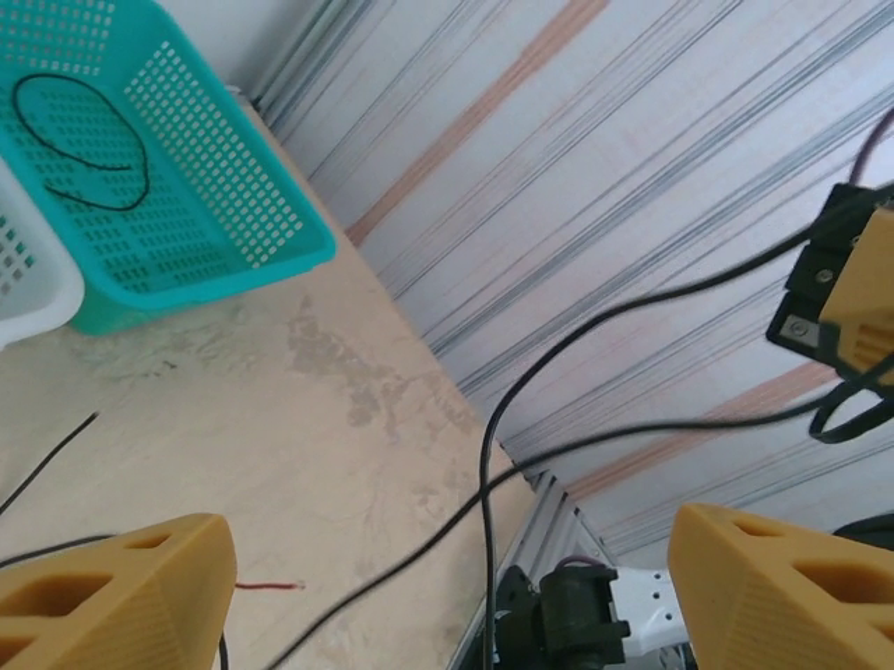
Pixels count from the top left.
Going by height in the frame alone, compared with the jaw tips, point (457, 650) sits lower.
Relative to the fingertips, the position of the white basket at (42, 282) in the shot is higher.
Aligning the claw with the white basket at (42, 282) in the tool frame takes 251 mm to the left and 48 mm down.
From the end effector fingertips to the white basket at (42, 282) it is 354 mm.
